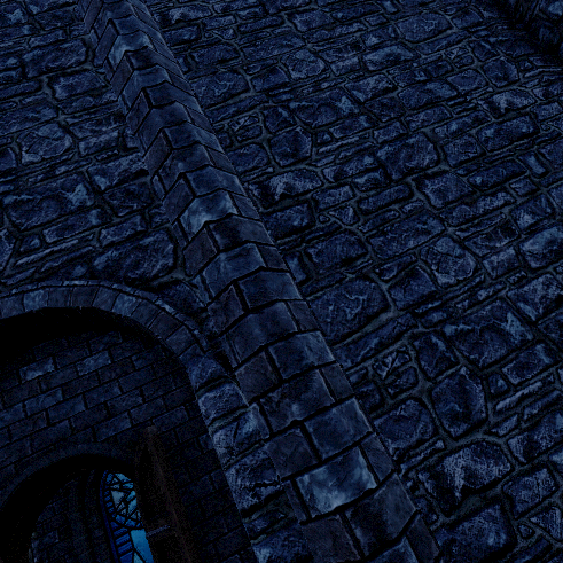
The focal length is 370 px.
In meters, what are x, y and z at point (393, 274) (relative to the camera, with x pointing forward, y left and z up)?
(3.97, -1.22, 0.07)

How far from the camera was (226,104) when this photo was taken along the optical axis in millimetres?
4944

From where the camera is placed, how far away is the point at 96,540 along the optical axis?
5163 millimetres

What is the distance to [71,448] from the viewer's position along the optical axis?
3621 mm

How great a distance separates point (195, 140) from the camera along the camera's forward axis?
225 cm

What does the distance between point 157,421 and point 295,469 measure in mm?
2743

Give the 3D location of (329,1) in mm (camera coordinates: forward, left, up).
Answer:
(5997, -773, 4442)

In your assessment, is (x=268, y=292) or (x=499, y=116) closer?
(x=268, y=292)

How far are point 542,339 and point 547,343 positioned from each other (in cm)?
5

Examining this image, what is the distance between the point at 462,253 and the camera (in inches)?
162

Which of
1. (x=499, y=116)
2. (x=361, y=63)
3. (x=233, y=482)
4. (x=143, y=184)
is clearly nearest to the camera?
(x=233, y=482)

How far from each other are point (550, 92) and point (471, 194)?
7.99 feet

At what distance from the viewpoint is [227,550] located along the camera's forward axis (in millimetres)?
3405

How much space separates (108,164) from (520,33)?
645 cm

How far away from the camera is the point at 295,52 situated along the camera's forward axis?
5453 mm

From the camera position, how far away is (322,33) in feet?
18.6

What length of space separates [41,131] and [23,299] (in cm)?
230

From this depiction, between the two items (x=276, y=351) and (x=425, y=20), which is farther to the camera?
(x=425, y=20)

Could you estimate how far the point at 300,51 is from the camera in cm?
547

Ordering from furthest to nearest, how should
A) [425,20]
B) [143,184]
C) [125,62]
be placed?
[425,20] → [143,184] → [125,62]

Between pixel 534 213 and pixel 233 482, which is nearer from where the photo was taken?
pixel 233 482

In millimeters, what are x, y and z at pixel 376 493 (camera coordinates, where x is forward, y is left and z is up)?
(1485, -396, -882)

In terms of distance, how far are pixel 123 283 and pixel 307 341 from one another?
267 centimetres
